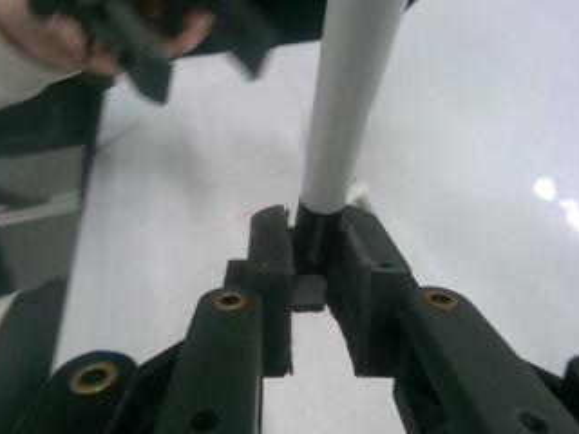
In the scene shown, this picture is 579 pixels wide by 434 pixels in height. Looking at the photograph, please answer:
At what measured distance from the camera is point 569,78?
19.4cm

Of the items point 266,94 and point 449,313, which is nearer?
point 449,313

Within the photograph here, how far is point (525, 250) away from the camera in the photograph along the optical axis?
0.17 meters

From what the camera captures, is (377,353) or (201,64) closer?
(377,353)

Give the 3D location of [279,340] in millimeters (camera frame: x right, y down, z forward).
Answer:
(-2, 25, 79)

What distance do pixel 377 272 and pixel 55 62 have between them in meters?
0.26

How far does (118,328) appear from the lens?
0.743ft

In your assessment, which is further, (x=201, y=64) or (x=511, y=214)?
(x=201, y=64)

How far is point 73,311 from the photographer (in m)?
0.23

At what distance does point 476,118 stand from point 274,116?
0.20 meters

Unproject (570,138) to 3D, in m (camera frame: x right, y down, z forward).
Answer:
(0.127, -0.036, 0.181)

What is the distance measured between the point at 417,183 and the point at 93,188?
24.8cm

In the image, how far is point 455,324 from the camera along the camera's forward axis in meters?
0.07

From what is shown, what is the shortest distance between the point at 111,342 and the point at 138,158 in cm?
17.5

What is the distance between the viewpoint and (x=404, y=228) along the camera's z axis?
0.721 feet

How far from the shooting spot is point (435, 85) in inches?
9.93

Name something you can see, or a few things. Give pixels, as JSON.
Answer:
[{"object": "white-barrelled marker", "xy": [344, 109]}]

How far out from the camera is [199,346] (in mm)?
60
